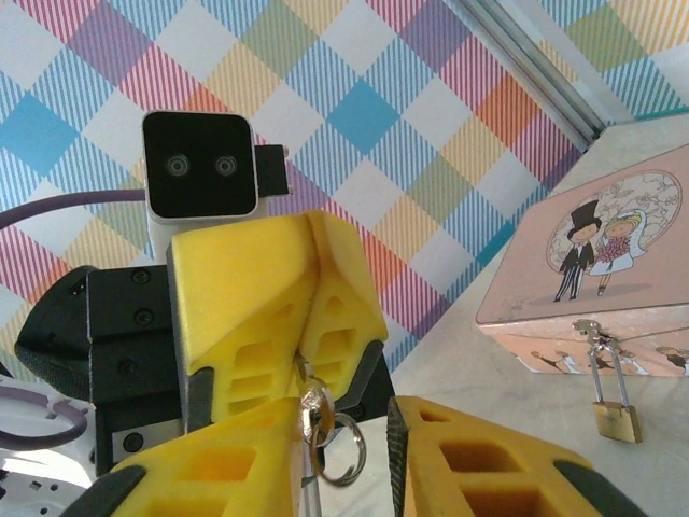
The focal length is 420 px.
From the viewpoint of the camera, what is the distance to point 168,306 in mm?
147

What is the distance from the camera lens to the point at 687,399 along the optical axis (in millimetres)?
308

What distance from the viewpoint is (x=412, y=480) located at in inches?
2.53

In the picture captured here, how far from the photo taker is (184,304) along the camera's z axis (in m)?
0.091

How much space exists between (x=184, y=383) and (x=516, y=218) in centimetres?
74.0

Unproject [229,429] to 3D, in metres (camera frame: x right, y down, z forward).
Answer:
(-0.020, 0.030, 0.075)

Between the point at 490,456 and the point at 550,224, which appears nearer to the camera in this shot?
the point at 490,456

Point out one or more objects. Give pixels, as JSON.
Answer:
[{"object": "thin shiny key", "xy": [314, 407]}]

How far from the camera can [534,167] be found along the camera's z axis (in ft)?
2.398

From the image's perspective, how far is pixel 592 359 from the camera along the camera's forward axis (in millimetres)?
340

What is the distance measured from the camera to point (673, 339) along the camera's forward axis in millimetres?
292

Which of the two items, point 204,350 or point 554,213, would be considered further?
point 554,213

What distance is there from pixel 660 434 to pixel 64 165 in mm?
775

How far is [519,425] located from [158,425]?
0.374 metres

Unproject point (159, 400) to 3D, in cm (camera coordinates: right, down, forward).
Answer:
(-6.1, 4.7, 14.2)

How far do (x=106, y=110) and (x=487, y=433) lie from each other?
2.342ft

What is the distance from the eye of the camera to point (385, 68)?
0.669 m

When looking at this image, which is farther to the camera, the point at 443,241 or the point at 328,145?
the point at 443,241
